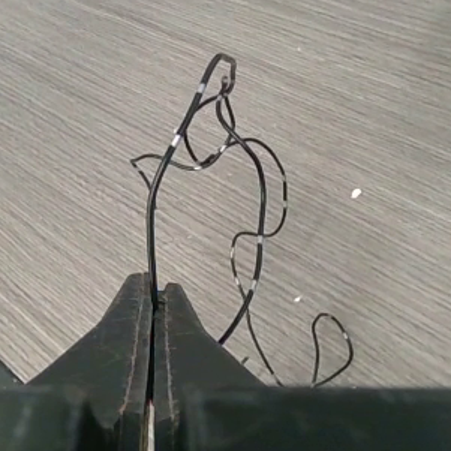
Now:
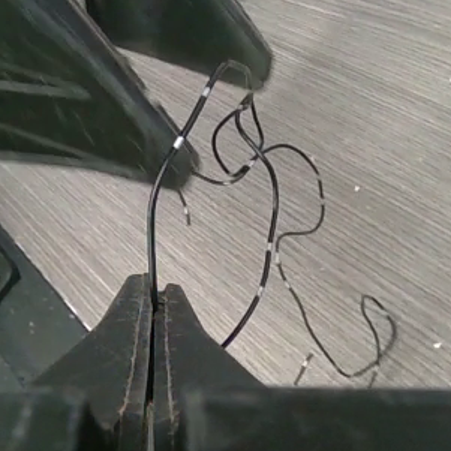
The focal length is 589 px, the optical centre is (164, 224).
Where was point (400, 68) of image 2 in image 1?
[253, 39]
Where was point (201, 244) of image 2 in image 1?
[71, 223]
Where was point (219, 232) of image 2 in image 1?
[88, 209]
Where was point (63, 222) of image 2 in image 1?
out of view
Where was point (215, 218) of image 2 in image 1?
[83, 195]
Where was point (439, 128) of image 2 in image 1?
[290, 94]
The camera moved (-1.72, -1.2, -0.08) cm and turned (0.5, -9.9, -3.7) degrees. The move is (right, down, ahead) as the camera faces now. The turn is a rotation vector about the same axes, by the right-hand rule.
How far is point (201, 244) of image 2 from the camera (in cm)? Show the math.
Same point in image 1: (71, 223)
Lens distortion: small
Corrected for the turn = (71, 223) rotated by (-0.5, 9.9, 3.7) degrees = (174, 225)
Parallax in x = 174 - 201 = -27 px
Pixels from centre = 174 - 164 = 10 px
Depth = (focal length × move right - pixels from centre × move ahead) / parallax = (589 × (-1.72) - 10 × (-0.08)) / (-27) = (-1013.08 - (-0.8)) / (-27) = -1012.28 / (-27) = 37.5 cm
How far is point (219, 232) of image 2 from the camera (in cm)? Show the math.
Same point in image 1: (88, 209)
Lens distortion: small
Corrected for the turn = (88, 209) rotated by (-0.5, 9.9, 3.7) degrees = (191, 213)
Parallax in x = 191 - 219 = -28 px
Pixels from centre = 191 - 164 = 27 px
Depth = (focal length × move right - pixels from centre × move ahead) / parallax = (589 × (-1.72) - 27 × (-0.08)) / (-28) = (-1013.08 - (-2.16)) / (-28) = -1010.92 / (-28) = 36.1 cm
